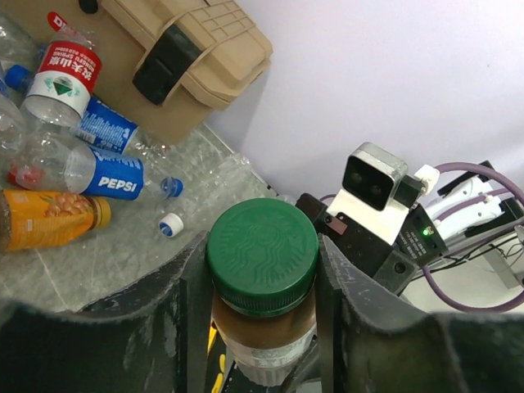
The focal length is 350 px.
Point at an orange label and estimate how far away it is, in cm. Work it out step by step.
Location: (52, 216)
Opposite edges: (11, 220), (93, 214)
Span in pixels = √((93 − 11)² + (220 − 214)²) = 82 px
Physical span ≈ 8.1 cm
Distance = focal length × physical span ÷ span in pixels = 350 × 8.1 ÷ 82 = 34.6 cm
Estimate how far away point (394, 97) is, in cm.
67.8
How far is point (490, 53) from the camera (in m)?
0.607
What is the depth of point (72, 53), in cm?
44.6
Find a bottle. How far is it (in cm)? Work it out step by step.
Location: (31, 220)
Opposite edges: (45, 191), (45, 246)
Span in pixels = 246 − 191 = 55 px
Physical span ≈ 5.9 cm
Distance = focal length × physical span ÷ span in pixels = 350 × 5.9 ÷ 55 = 37.5 cm
